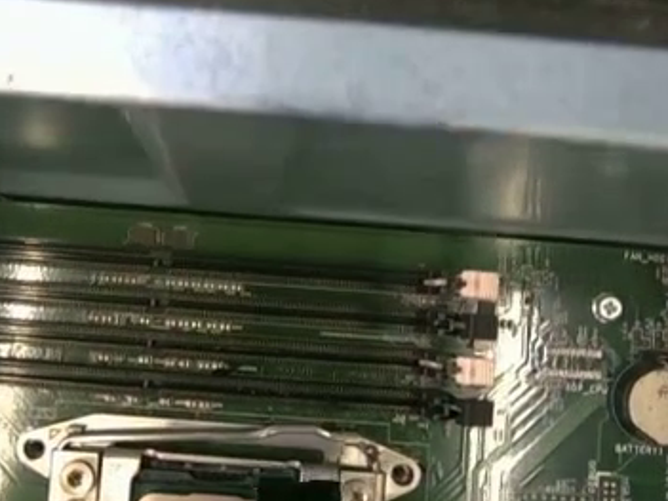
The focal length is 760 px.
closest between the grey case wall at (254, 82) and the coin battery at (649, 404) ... The grey case wall
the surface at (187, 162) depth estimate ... 5.2 inches
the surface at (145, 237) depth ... 7.5 inches
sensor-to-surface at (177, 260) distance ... 7.5 inches
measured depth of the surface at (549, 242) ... 8.0 inches
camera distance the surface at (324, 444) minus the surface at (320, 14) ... 5.7 inches
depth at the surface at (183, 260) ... 7.5 inches
